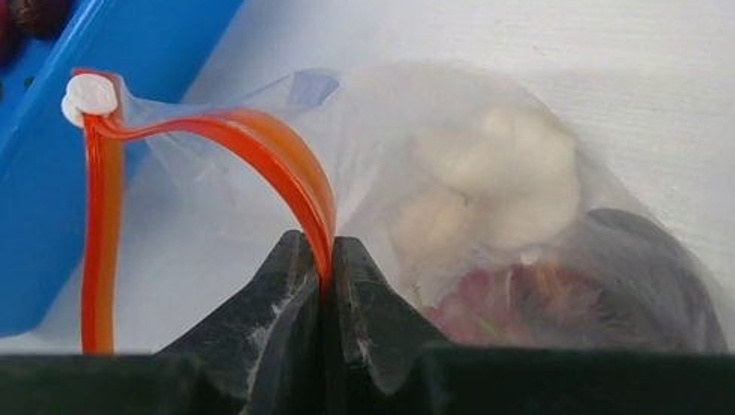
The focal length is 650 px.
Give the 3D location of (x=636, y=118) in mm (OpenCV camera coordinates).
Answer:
(139, -47, 342)

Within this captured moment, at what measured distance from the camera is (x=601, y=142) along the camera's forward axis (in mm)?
346

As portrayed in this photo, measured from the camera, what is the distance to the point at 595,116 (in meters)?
0.350

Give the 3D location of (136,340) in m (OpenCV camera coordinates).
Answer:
(-0.159, 0.091, 0.441)

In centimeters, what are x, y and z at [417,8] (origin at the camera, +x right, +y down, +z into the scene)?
(3.2, -12.6, 40.6)

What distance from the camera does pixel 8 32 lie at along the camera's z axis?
54.0 cm

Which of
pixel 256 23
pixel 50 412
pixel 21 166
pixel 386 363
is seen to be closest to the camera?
pixel 50 412

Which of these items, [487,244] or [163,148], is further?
[163,148]

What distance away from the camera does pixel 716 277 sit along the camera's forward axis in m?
0.314

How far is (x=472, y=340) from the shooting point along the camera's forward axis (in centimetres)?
34.9

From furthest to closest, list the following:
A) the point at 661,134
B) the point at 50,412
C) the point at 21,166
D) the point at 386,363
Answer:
the point at 21,166 → the point at 661,134 → the point at 386,363 → the point at 50,412

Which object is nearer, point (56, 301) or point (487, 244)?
point (487, 244)

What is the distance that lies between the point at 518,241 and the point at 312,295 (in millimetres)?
254

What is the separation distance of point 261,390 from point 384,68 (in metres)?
0.355

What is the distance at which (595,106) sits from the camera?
35.1 cm

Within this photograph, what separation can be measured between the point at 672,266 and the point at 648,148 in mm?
61

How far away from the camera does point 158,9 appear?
1.296 feet

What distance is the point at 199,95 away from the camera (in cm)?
46.3

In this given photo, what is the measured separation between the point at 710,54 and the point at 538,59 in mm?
85

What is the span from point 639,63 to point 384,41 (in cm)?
15.1

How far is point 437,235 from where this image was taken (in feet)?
1.201

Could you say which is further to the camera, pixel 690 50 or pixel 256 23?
pixel 256 23

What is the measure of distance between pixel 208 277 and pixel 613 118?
0.266 meters
